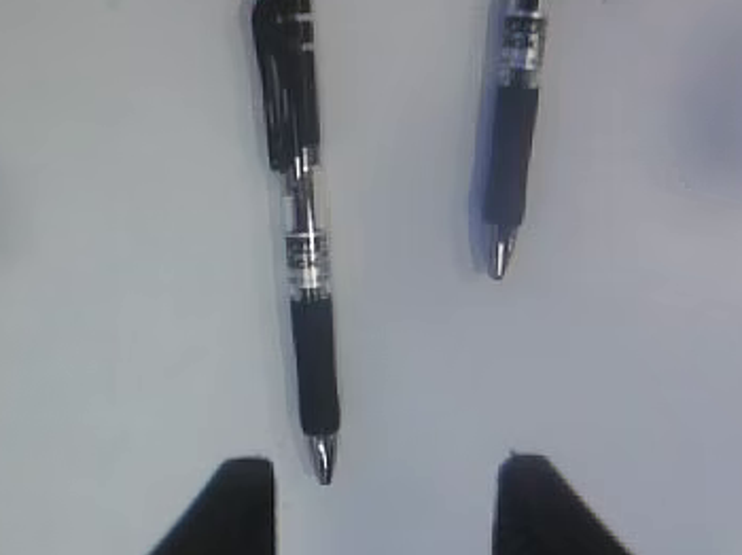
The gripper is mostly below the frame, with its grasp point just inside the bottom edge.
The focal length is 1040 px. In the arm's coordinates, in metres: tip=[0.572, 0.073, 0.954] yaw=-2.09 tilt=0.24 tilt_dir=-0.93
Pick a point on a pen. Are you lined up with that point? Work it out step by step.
Pen: pixel (285, 28)
Spot straight below the gripper: (320, 280)
Offset right in the picture ~ -0.010 m
Offset up in the picture ~ 0.067 m
Picture right, in the arm's axes = (cos(yaw), sin(yaw)) = (cos(-2.09), sin(-2.09)) = (-0.496, -0.868)
Picture up, in the arm's axes = (-sin(yaw), cos(yaw)) = (0.868, -0.496)
Move = offset right * picture right + offset up * picture up = -0.010 * (-0.496, -0.868) + 0.067 * (0.868, -0.496) = (0.063, -0.025) m
Goal = tip + move = (0.572, 0.073) + (0.063, -0.025) = (0.635, 0.048) m
Distance to move = sqrt(0.063**2 + (-0.025)**2) = 0.068 m
Lined up (within 0.02 m)? 0.068 >= 0.02, so no
